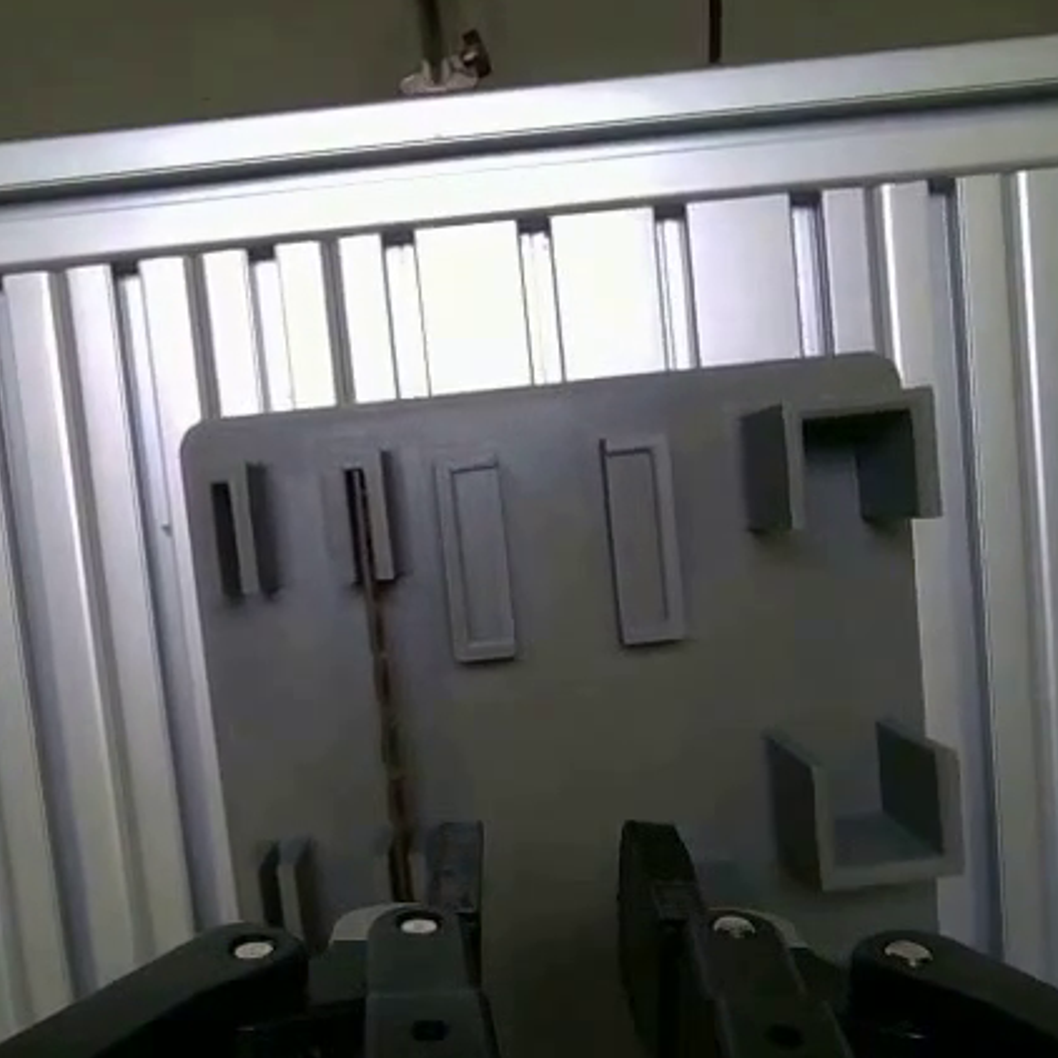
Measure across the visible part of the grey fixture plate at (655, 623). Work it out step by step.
Actual size ≈ 20.4 cm
Opposite edges: (223, 782), (921, 708)
Size in the image = √((921 - 223)² + (782 - 708)²) = 702 px
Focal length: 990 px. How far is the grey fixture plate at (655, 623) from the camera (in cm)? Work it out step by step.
Distance = focal length × actual size / size in the image = 990 × 20.4 / 702 = 28.8 cm
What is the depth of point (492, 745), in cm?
28.7
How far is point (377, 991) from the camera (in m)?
0.097
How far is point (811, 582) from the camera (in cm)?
28.4
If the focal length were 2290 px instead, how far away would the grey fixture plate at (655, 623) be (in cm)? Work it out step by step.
Distance = focal length × actual size / size in the image = 2290 × 20.4 / 702 = 66.5 cm
